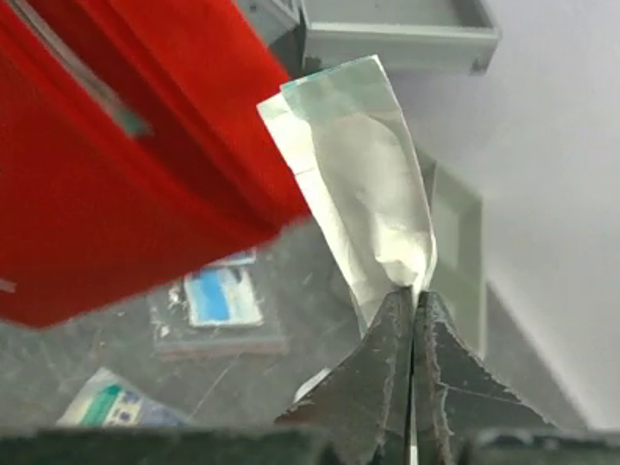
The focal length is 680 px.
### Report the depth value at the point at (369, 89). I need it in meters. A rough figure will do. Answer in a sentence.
The point at (369, 89) sits 0.13 meters from the camera.

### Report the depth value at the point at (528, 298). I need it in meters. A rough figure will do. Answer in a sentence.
The point at (528, 298) sits 0.69 meters from the camera.

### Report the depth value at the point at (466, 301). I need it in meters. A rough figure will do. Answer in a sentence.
The point at (466, 301) sits 0.59 meters from the camera.

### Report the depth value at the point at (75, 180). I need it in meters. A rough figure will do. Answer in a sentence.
The point at (75, 180) sits 0.18 meters from the camera.

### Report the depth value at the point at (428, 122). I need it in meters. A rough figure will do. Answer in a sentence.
The point at (428, 122) sits 0.72 meters from the camera.

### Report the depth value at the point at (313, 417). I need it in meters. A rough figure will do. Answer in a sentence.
The point at (313, 417) sits 0.08 meters from the camera.

